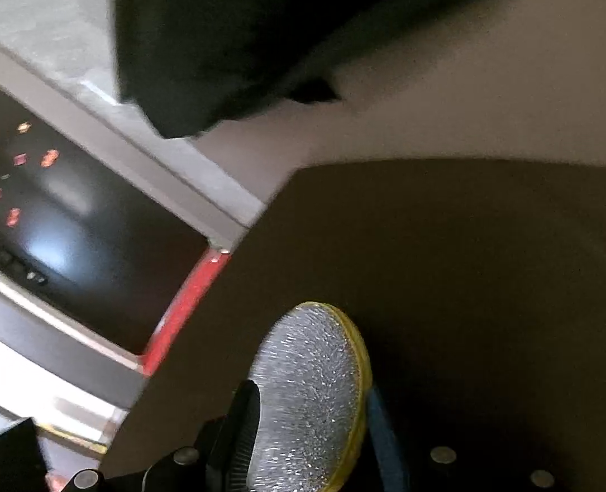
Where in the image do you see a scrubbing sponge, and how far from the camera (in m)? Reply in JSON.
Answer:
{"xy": [308, 415], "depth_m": 0.130}

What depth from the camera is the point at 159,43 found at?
0.277 m

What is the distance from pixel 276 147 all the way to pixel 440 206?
11.10 inches

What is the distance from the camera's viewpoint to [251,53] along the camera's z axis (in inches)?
8.70

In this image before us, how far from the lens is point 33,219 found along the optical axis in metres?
1.693

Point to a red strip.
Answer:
(185, 309)

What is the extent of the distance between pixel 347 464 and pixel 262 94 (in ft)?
0.895

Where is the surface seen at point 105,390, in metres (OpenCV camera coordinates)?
(-0.541, 0.368, 0.758)

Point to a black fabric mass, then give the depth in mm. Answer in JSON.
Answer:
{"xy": [229, 24], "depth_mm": 198}

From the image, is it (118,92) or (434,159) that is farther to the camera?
(118,92)

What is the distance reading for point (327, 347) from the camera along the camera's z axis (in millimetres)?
145

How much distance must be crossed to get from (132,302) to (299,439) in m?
2.277

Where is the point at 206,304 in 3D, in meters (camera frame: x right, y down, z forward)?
(-0.104, 0.061, 0.357)

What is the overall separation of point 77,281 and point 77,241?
0.264m

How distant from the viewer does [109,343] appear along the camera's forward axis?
2.009m

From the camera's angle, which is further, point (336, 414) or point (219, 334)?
point (219, 334)

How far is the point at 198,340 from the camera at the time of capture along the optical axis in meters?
0.318

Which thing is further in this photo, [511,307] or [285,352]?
[285,352]

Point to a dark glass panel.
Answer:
(34,219)

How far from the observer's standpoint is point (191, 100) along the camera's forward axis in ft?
1.149

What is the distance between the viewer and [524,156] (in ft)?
0.565
